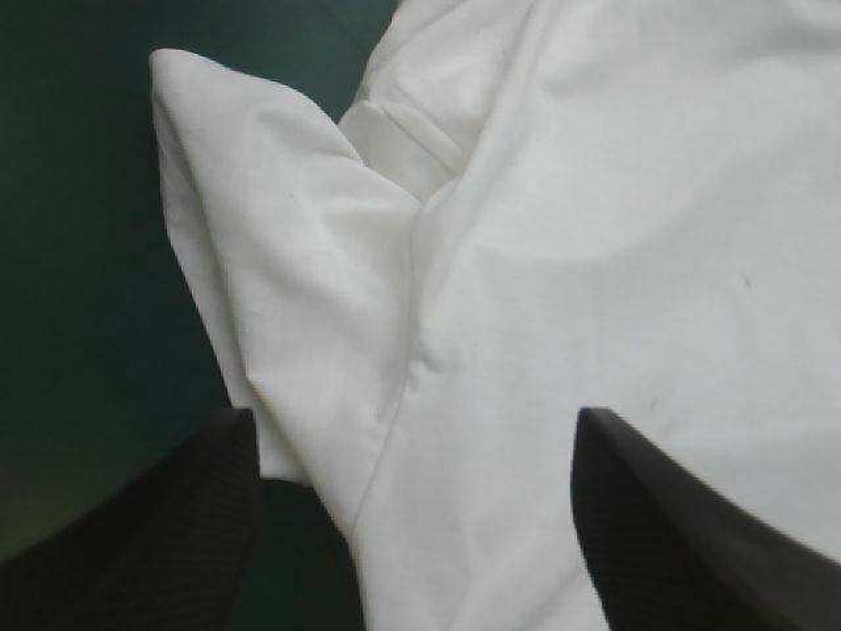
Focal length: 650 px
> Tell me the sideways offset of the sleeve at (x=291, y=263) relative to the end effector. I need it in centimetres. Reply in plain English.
Just about 4.5 centimetres left.
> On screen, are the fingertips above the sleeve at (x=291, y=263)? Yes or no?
No.
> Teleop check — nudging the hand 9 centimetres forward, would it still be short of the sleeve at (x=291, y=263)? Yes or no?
Yes.
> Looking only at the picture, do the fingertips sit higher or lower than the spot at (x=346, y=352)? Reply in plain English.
The fingertips are lower in the picture.
